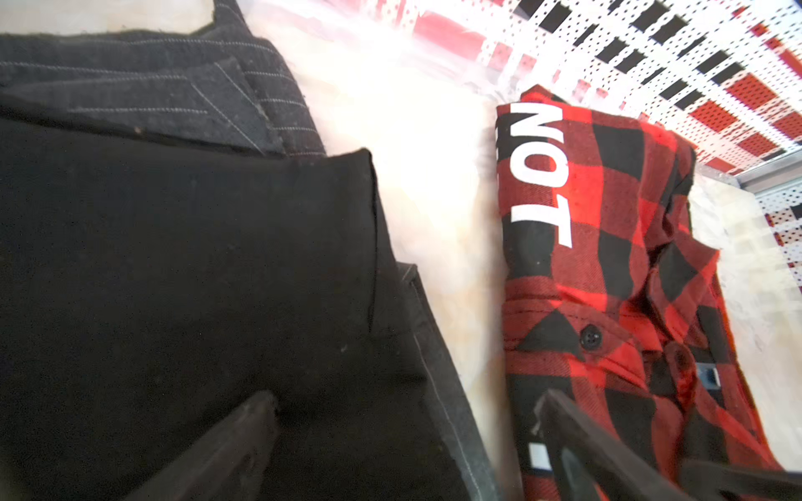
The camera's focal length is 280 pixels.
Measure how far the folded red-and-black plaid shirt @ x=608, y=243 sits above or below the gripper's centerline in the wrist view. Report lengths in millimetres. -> 13 mm up
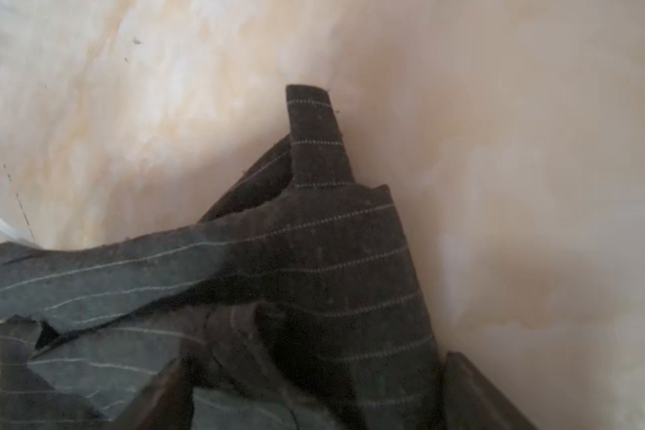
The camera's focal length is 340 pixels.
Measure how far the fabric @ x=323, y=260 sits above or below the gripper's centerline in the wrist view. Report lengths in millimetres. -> 32 mm up
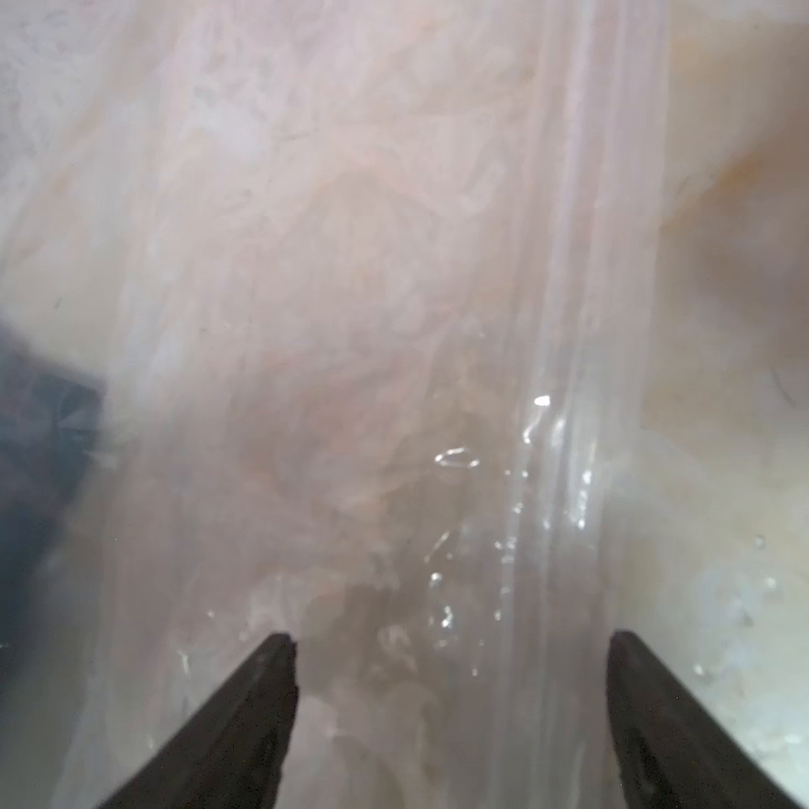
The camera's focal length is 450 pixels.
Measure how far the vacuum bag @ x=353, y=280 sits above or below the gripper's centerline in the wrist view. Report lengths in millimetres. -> 59 mm up
